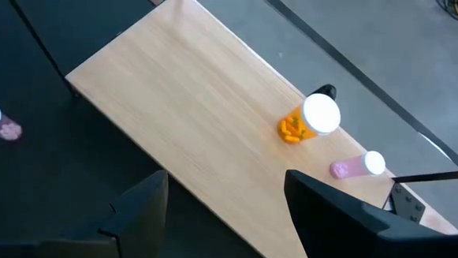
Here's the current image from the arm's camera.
**depth of the orange bottle near [310, 119]
I need it in cm. Leave out the unit.**
27.1

**Whats the length of the pink bottle near [355, 165]
I need it in cm. Leave out the unit.**
6.3

**Please give distance of the orange bottle near [310, 119] from the pink bottle near [355, 165]. I need it in cm. Leave out the unit.**
8.8

